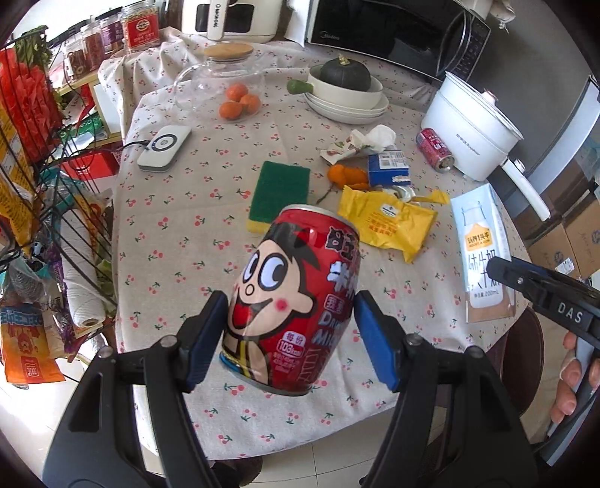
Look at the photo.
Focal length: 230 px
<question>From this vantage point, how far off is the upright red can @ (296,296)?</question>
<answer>Around 8.8 cm</answer>
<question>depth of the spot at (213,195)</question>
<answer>Around 27.0 cm</answer>
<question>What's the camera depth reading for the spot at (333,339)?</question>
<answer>Around 9.3 cm</answer>
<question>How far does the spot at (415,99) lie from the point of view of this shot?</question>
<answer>Around 48.9 cm</answer>
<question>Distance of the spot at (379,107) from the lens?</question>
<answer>Around 36.9 cm</answer>
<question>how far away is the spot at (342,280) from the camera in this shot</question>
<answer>Around 9.5 cm</answer>
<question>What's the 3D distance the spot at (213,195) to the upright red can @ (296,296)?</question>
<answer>Around 21.9 cm</answer>
